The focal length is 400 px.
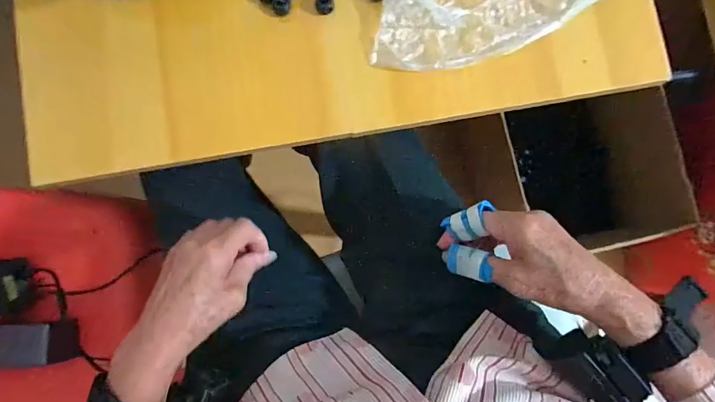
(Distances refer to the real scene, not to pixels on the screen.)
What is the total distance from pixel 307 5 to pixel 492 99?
0.19 metres

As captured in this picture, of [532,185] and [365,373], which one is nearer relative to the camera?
[365,373]

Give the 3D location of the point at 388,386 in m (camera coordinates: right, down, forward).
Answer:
(0.023, 0.142, 0.301)

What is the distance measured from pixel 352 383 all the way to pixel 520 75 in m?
0.31

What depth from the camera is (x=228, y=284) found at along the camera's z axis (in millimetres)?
315

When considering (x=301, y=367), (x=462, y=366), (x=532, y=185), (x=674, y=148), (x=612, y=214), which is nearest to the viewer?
(x=462, y=366)

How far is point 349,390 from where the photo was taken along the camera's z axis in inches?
11.94

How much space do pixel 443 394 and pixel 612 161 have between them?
0.60 metres

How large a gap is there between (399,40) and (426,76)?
0.135 ft

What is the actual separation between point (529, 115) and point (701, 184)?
0.959 feet

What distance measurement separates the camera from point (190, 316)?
0.29 meters

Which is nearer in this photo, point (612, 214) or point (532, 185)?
point (612, 214)

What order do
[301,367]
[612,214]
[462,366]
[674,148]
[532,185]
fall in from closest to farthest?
[462,366], [301,367], [674,148], [612,214], [532,185]

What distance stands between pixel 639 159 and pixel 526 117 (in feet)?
0.65

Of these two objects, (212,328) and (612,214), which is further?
(612,214)

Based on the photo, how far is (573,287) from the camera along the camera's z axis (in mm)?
280

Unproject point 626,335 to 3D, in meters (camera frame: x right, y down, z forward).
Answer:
(0.181, 0.091, 0.269)

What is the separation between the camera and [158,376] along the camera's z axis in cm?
27.8

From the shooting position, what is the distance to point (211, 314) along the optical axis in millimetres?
304

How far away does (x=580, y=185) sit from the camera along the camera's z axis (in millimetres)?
742

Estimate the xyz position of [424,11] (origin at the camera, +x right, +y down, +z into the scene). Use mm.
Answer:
(61, -174, 369)

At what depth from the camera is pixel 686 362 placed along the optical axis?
256mm

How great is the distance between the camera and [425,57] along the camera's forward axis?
364 millimetres
